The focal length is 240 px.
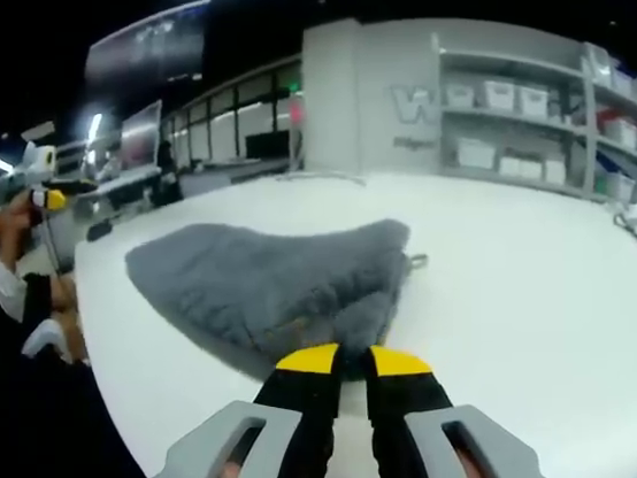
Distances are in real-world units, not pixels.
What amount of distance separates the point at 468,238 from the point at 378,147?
2.624m

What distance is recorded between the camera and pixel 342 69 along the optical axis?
235.5 centimetres

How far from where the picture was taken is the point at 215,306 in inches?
6.96

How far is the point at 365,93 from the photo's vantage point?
2.507 meters

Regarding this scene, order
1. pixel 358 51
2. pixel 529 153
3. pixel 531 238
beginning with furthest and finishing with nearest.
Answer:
pixel 358 51 > pixel 529 153 > pixel 531 238

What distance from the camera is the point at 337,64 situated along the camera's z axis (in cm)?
235.6

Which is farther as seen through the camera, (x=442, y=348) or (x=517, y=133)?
(x=517, y=133)

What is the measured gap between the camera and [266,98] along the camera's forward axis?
3661mm

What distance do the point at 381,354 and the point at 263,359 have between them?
8.9 centimetres

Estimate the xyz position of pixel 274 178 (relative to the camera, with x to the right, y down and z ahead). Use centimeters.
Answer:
(-21.2, -28.2, 111.7)

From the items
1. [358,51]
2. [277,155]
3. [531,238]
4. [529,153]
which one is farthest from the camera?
[277,155]

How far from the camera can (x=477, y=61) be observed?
4.726ft

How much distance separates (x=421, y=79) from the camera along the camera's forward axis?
2.130 meters

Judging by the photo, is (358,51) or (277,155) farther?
(277,155)

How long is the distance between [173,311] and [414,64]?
119.45 inches

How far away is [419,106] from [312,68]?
4.587 feet

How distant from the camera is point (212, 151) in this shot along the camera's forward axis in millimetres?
4616

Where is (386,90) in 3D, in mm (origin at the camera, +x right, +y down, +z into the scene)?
(749, -1732, 2371)

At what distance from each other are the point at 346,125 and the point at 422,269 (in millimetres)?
2703

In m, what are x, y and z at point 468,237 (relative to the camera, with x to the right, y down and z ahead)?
(0.231, -0.002, 0.328)

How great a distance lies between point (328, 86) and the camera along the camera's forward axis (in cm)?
250.7

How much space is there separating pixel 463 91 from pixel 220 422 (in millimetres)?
2466

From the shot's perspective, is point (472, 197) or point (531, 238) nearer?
point (531, 238)
